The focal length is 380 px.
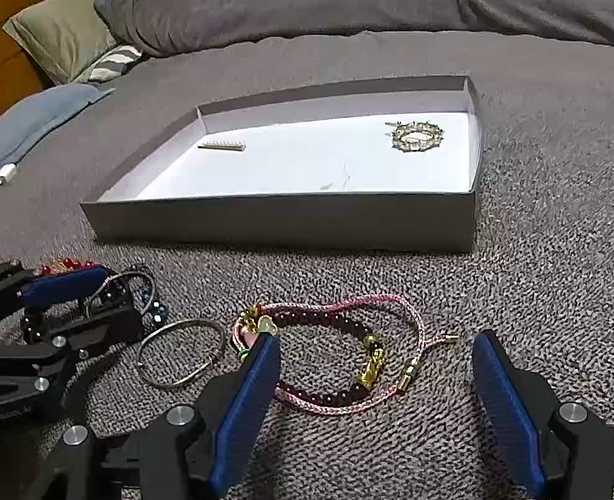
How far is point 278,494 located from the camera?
0.115m

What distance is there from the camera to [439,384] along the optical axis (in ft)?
0.424

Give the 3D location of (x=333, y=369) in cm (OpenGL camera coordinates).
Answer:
(1.0, -4.8, -14.9)

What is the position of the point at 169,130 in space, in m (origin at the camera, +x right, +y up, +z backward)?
(-0.147, 0.123, -0.371)

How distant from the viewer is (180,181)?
1.093 feet

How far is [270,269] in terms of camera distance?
205 mm

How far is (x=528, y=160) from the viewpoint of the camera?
0.231 meters

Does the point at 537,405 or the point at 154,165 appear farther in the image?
the point at 154,165

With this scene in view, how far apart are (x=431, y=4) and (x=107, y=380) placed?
0.773m

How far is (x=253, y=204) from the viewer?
20.2 centimetres

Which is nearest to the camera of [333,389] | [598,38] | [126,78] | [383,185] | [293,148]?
[333,389]

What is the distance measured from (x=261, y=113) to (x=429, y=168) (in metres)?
0.204

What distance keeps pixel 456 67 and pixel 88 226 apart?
460 millimetres

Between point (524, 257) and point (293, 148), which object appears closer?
point (524, 257)

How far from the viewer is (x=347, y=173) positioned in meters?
0.267

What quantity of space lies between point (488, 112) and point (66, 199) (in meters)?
0.462

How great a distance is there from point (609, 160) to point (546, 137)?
58mm

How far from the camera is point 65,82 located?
965mm

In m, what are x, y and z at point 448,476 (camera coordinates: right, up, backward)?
(0.044, -0.076, -0.105)

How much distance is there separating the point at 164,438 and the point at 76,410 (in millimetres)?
131

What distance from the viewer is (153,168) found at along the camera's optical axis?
13.89 inches

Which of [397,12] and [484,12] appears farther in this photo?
[397,12]

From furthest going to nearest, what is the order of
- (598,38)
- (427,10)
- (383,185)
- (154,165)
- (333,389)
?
(427,10), (598,38), (154,165), (383,185), (333,389)
